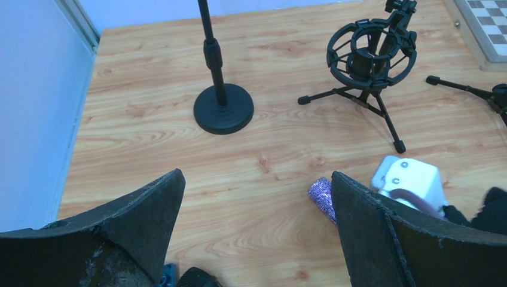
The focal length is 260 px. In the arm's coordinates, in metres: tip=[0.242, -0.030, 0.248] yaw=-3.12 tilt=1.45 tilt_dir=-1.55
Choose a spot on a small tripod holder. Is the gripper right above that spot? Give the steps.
Small tripod holder: at (365, 76)
Spot straight below the gripper: (263, 252)
Error right in the image ≈ 0.120 m
Error up in the image ≈ 0.160 m
Image right, in the arm's axes = (cos(yaw), sin(yaw)) = (cos(-3.12), sin(-3.12)) = (-1.000, -0.022)
Image up, in the arm's axes = (-sin(yaw), cos(yaw)) = (0.022, -1.000)
Move = error right × image right + error up × image up = 0.120 × (-1.000, -0.022) + 0.160 × (0.022, -1.000) = (-0.116, -0.163) m
Goal = tip + move = (0.242, -0.030) + (-0.116, -0.163) = (0.126, -0.193) m
Length of the move = √((-0.116)² + (-0.163)²) = 0.200 m
Lined up (within 0.02 m)? 0.200 ≥ 0.02, so no
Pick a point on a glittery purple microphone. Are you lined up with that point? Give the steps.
Glittery purple microphone: at (319, 191)
Spot straight below the gripper: (263, 252)
Error right in the image ≈ 0.080 m
Error up in the image ≈ 0.075 m
Image right, in the arm's axes = (cos(yaw), sin(yaw)) = (cos(-3.12), sin(-3.12)) = (-1.000, -0.022)
Image up, in the arm's axes = (-sin(yaw), cos(yaw)) = (0.022, -1.000)
Move = error right × image right + error up × image up = 0.080 × (-1.000, -0.022) + 0.075 × (0.022, -1.000) = (-0.078, -0.077) m
Goal = tip + move = (0.242, -0.030) + (-0.078, -0.077) = (0.164, -0.107) m
Length of the move = √((-0.078)² + (-0.077)²) = 0.110 m
Lined up (within 0.02 m)? 0.110 ≥ 0.02, so no
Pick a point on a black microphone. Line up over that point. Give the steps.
Black microphone: at (194, 275)
Spot straight below the gripper: (263, 252)
Error right in the image ≈ -0.083 m
Error up in the image ≈ -0.032 m
Image right, in the arm's axes = (cos(yaw), sin(yaw)) = (cos(-3.12), sin(-3.12)) = (-1.000, -0.022)
Image up, in the arm's axes = (-sin(yaw), cos(yaw)) = (0.022, -1.000)
Move = error right × image right + error up × image up = -0.083 × (-1.000, -0.022) + (-0.032) × (0.022, -1.000) = (0.082, 0.034) m
Goal = tip + move = (0.242, -0.030) + (0.082, 0.034) = (0.324, 0.004) m
Length of the move = √(0.082² + 0.034²) = 0.089 m
Already lined up (within 0.02 m)? 0.089 ≥ 0.02, so no
